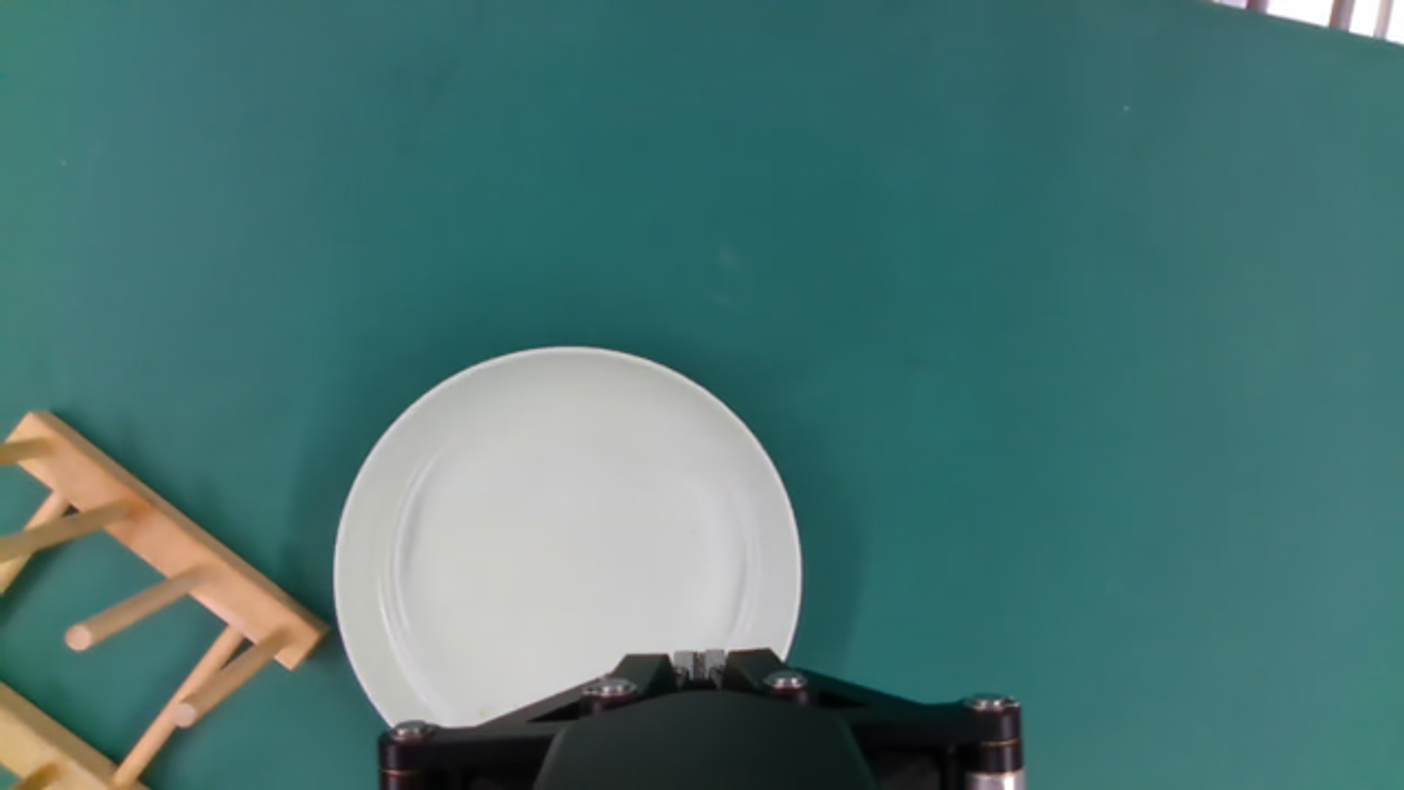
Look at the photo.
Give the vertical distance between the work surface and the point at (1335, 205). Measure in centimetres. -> 0.0 centimetres.
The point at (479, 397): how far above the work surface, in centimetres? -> 1.8 centimetres.
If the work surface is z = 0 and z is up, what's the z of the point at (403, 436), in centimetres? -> 2.4 centimetres.
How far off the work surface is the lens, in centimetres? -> 45.4 centimetres.
